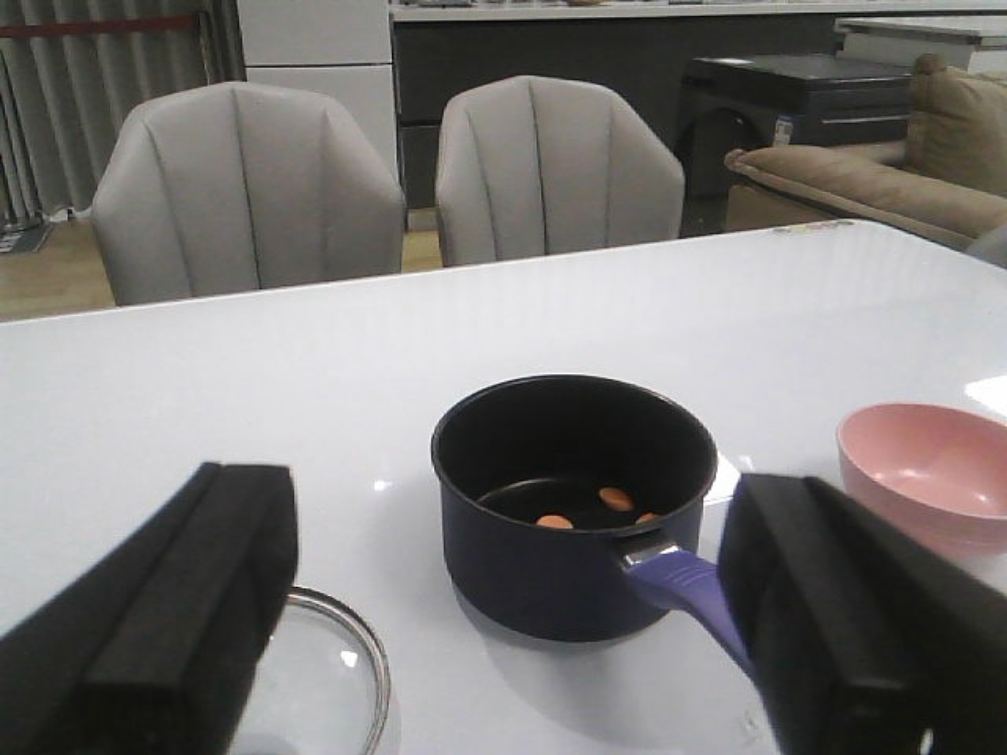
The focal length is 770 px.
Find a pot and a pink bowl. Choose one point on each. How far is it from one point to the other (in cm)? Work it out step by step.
Pot: pixel (526, 449), depth ≈ 54.4 cm
Pink bowl: pixel (924, 464), depth ≈ 55.2 cm
Offset across the image ≈ 28.3 cm
Depth offset = 55.2 - 54.4 = 0.8 cm
Straight-line distance = sqrt(offset across the image^2 + depth offset^2) = sqrt(28.3^2 + 0.8^2) = 28.3 cm
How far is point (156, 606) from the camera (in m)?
0.078
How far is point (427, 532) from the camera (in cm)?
51.6
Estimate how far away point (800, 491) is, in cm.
9.5
